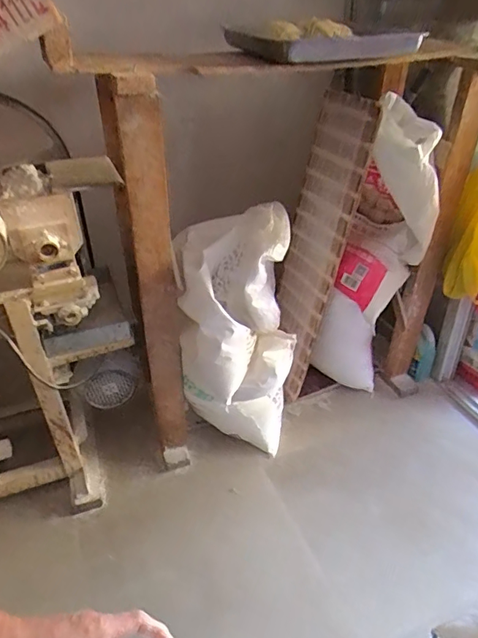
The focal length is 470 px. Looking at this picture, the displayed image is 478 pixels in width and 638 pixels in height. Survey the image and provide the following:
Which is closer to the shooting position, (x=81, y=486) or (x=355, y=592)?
(x=355, y=592)

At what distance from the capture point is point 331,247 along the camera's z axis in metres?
1.453

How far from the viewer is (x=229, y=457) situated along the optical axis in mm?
1534

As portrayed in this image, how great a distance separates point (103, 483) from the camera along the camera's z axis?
4.706 feet

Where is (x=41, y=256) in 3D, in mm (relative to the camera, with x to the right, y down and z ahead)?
(-451, -143, 1073)

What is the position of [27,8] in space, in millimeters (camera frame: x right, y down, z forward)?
(-388, -570, 863)

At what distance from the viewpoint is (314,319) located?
156.5 centimetres

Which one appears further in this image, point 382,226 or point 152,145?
point 382,226

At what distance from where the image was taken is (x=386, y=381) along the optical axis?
176.1 centimetres

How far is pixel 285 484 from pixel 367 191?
0.936m

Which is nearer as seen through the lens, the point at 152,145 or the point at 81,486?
the point at 152,145

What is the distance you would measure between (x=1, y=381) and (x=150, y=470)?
22.50 inches

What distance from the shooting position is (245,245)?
4.030 feet

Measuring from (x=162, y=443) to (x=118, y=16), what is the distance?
4.846 ft

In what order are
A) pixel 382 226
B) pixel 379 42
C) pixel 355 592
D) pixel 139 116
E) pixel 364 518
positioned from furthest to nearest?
pixel 382 226
pixel 364 518
pixel 355 592
pixel 139 116
pixel 379 42

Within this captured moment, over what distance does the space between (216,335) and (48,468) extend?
2.180ft

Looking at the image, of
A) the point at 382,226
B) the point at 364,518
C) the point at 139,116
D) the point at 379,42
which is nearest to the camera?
the point at 379,42

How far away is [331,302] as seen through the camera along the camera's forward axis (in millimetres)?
1498

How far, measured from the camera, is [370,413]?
1686mm

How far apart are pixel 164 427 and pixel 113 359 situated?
0.265 meters

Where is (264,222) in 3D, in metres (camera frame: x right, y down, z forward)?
(0.068, -0.257, 1.251)

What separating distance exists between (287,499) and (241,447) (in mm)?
234

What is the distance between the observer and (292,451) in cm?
156.7
